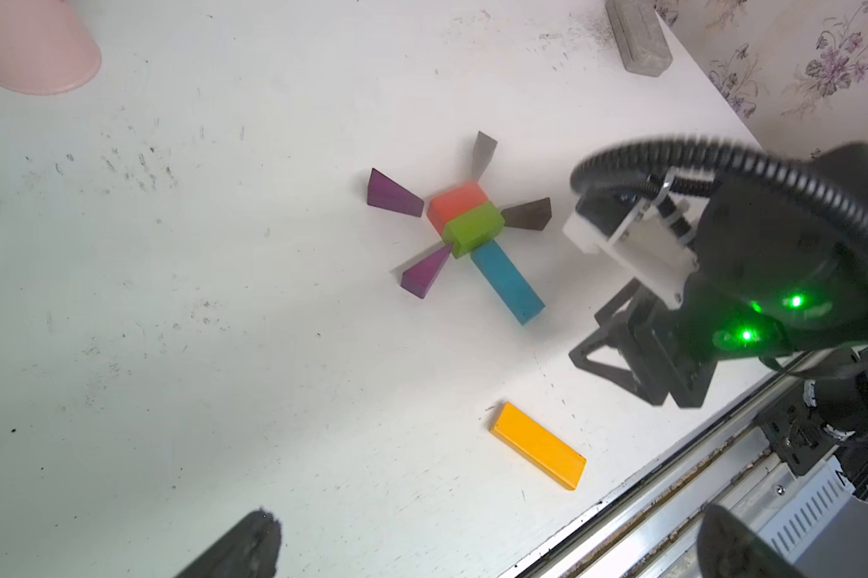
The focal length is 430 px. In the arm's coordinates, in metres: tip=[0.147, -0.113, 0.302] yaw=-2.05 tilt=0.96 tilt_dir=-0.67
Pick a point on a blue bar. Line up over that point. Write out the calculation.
Blue bar: pixel (502, 275)
Going straight down, the gripper lands at: (394, 523)
Gap right in the picture: about 0.092 m
Gap up in the picture: about 0.225 m
Picture right, in the arm's axes = (cos(yaw), sin(yaw)) = (cos(-2.05), sin(-2.05)) = (-0.461, -0.887)
Picture up, in the arm's axes = (-sin(yaw), cos(yaw)) = (0.887, -0.461)
Move = gap right * picture right + gap up * picture up = 0.092 * (-0.461, -0.887) + 0.225 * (0.887, -0.461) = (0.157, -0.185) m
Target = tip + move = (0.147, -0.113) + (0.157, -0.185) = (0.304, -0.298) m
Length of the move = sqrt(0.157^2 + (-0.185)^2) = 0.243 m
Lined up already (within 0.02 m)? 0.243 >= 0.02, so no
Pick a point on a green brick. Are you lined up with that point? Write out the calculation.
Green brick: pixel (472, 230)
Going straight down, the gripper lands at: (394, 523)
Gap right in the picture: about 0.052 m
Gap up in the picture: about 0.257 m
Picture right, in the arm's axes = (cos(yaw), sin(yaw)) = (cos(-2.05), sin(-2.05)) = (-0.461, -0.887)
Picture up, in the arm's axes = (-sin(yaw), cos(yaw)) = (0.887, -0.461)
Move = gap right * picture right + gap up * picture up = 0.052 * (-0.461, -0.887) + 0.257 * (0.887, -0.461) = (0.204, -0.165) m
Target = tip + move = (0.147, -0.113) + (0.204, -0.165) = (0.351, -0.278) m
Length of the move = sqrt(0.204^2 + (-0.165)^2) = 0.262 m
Lined up (within 0.02 m)? 0.262 >= 0.02, so no
